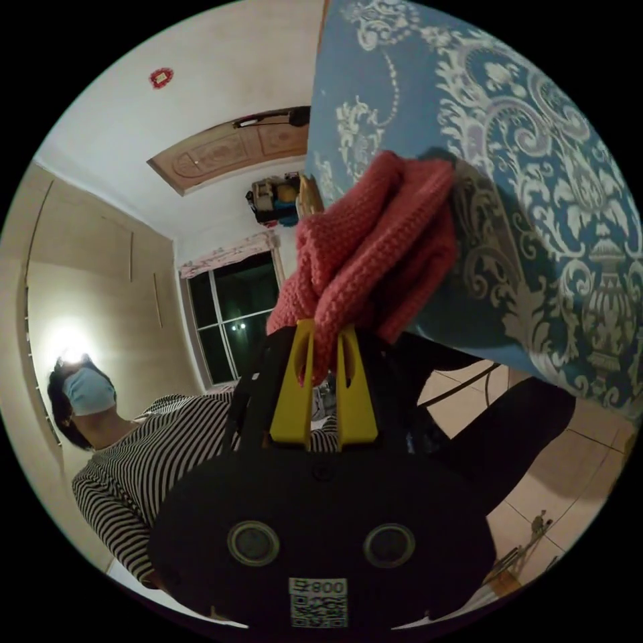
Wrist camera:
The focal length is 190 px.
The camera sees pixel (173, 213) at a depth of 3597 millimetres.
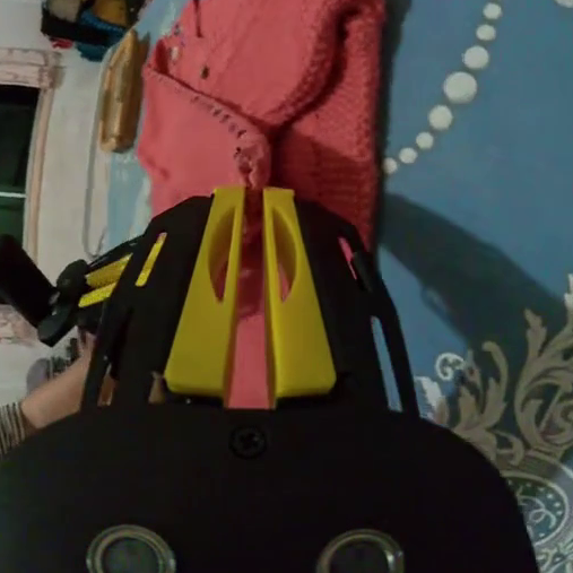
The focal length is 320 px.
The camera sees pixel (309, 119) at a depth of 368 millimetres.
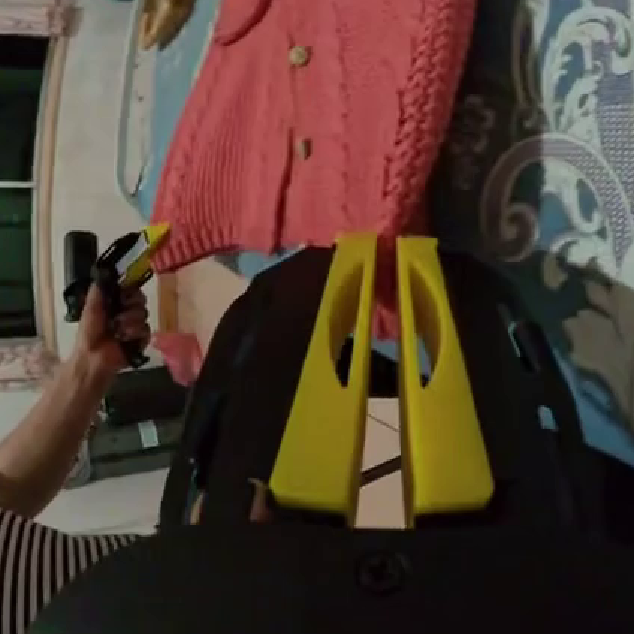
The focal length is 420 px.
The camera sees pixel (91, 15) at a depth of 4045 millimetres.
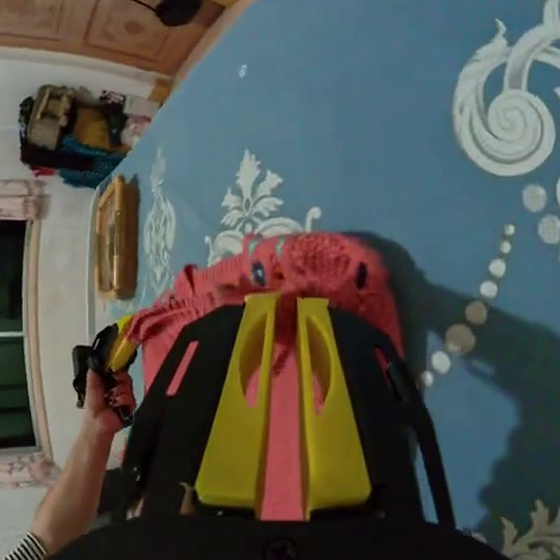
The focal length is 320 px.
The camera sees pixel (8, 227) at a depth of 4242 millimetres.
